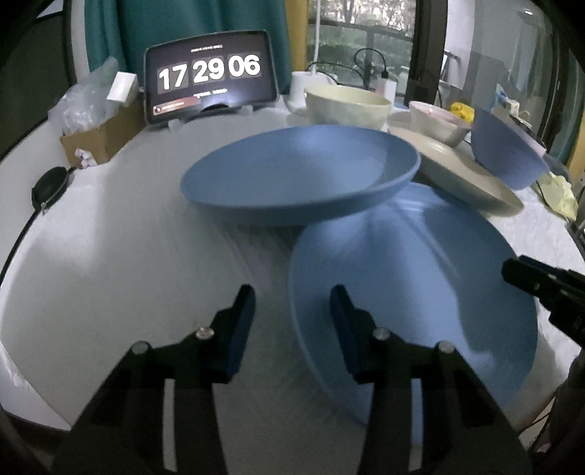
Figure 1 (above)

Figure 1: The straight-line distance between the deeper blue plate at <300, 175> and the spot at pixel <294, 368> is 16.1 centimetres.
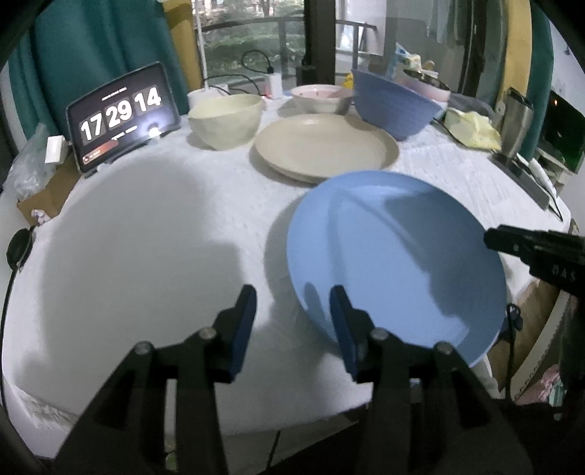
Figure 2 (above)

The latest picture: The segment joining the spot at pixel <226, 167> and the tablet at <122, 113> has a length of 31.0 centimetres.
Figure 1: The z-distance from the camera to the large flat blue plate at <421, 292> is 12.7 centimetres.
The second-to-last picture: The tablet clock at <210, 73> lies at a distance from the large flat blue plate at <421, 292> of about 44.4 centimetres.
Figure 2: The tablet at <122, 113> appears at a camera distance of 31.3 centimetres.
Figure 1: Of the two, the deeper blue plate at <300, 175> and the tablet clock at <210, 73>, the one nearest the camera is the deeper blue plate.
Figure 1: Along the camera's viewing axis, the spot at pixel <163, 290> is 12.9 centimetres out.
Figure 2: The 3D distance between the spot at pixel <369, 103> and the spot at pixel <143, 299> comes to 37.5 centimetres.
